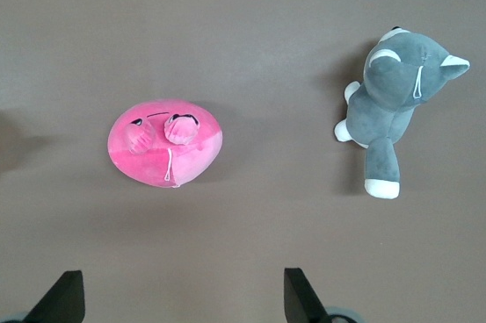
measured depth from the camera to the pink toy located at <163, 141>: 495 mm.
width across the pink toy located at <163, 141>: 169 mm.
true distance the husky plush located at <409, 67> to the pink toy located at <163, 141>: 368 mm.
